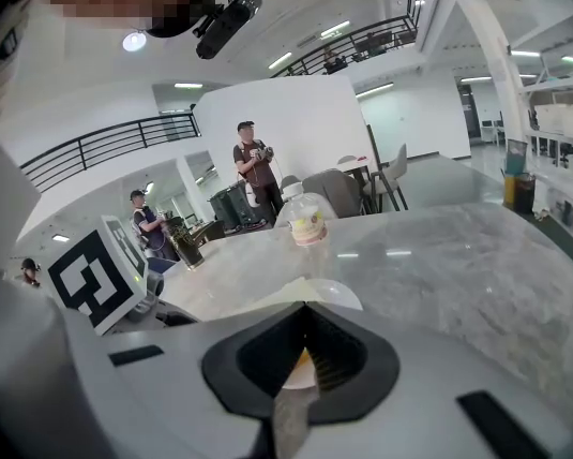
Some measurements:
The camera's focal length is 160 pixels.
### Which has the lower depth value, point (x=181, y=169) or the plate located at (x=340, y=296)?
The plate located at (x=340, y=296).

### does point (x=438, y=290) sit closer to the lens than point (x=358, y=169) does
Yes.

### In three-dimensional space, how far apart are the plate located at (x=340, y=296) and point (x=407, y=275)?
Around 10.0 centimetres.

### Tell me if point (x=201, y=283) is nearer to the camera than 80 centimetres.
Yes.

